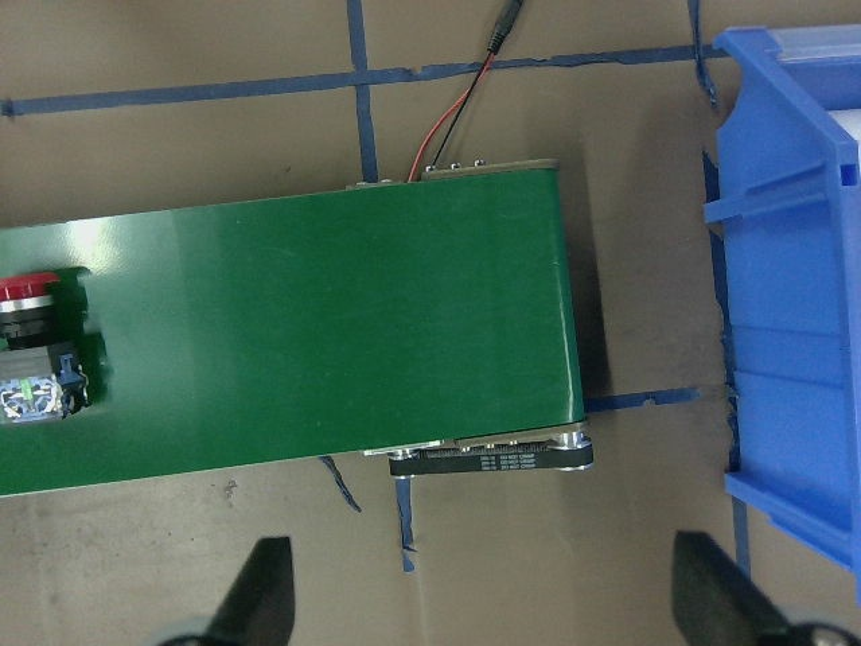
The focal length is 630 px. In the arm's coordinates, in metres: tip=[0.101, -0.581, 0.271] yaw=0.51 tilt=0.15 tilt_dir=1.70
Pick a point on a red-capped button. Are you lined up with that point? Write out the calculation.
Red-capped button: pixel (28, 285)
Spot straight below the gripper: (435, 435)
Offset right in the picture ≈ -0.218 m
Offset up in the picture ≈ 0.088 m
Picture right, in the arm's axes = (cos(yaw), sin(yaw)) = (cos(0.51), sin(0.51)) = (0.873, 0.488)
Picture up, in the arm's axes = (-sin(yaw), cos(yaw)) = (-0.488, 0.873)
Move = offset right · picture right + offset up · picture up = -0.218 · (0.873, 0.488) + 0.088 · (-0.488, 0.873) = (-0.233, -0.030) m
New position = tip + move = (0.101, -0.581) + (-0.233, -0.030) = (-0.132, -0.611) m
Length of the move = √((-0.233)² + (-0.030)²) = 0.235 m
Lined up (within 0.02 m)? 0.235 ≥ 0.02, so no
